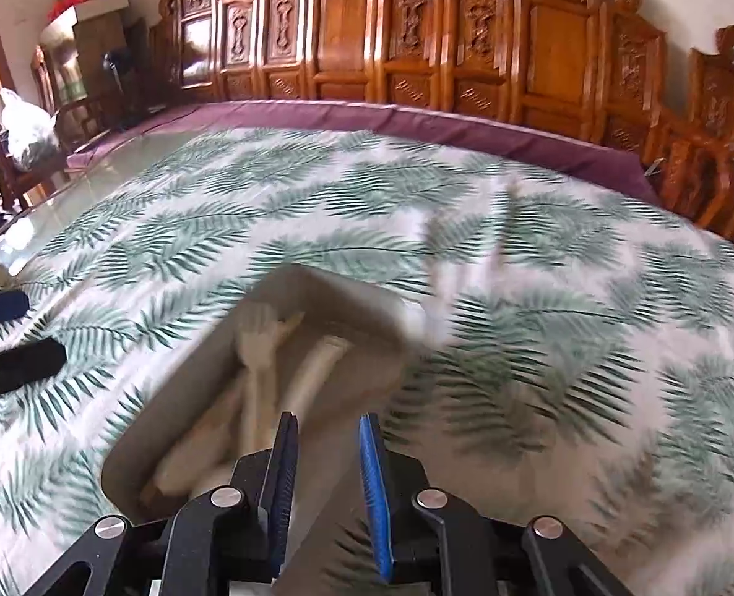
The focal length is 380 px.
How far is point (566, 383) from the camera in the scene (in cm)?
26.3

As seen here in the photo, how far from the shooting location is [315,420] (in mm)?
246

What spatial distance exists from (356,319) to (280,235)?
0.554 feet

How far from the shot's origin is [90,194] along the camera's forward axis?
56.3cm

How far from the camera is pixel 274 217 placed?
433 mm

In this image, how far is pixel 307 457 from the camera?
0.227 metres

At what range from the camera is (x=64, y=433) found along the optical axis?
0.227 metres

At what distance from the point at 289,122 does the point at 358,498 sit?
108.8 centimetres

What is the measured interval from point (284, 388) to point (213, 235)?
0.237m

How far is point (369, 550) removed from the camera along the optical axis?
18.3 centimetres

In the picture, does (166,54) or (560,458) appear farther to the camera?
(166,54)

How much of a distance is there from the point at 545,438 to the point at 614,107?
1119 mm

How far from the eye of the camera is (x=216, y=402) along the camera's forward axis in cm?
25.2

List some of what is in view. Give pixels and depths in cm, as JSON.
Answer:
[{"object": "fork", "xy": [260, 347], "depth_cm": 26.7}, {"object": "grey tray", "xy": [355, 310], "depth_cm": 28.2}]

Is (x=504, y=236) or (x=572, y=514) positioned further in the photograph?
(x=504, y=236)

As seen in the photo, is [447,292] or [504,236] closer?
[447,292]

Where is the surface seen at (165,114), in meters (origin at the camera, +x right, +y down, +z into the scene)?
(-0.837, -0.821, 1.342)

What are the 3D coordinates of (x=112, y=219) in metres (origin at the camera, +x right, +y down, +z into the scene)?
(-0.374, -0.126, 0.469)
